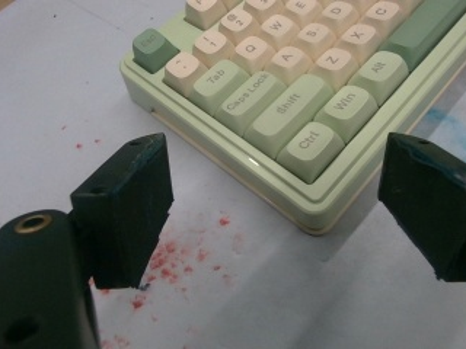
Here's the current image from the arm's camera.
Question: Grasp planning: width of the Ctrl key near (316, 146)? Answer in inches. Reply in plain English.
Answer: The Ctrl key near (316, 146) measures 0.9 inches across.

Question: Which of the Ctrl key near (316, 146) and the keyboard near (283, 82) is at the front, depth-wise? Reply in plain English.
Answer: Of the Ctrl key near (316, 146) and the keyboard near (283, 82), the camera is closer to the Ctrl key.

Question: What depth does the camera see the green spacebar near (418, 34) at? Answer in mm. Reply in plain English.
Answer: From where the picture was taken, the green spacebar near (418, 34) is about 139 millimeters away.

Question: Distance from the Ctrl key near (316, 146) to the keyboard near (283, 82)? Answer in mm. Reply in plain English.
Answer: The vector from the keyboard near (283, 82) to the Ctrl key near (316, 146) has a length of 41 millimeters.

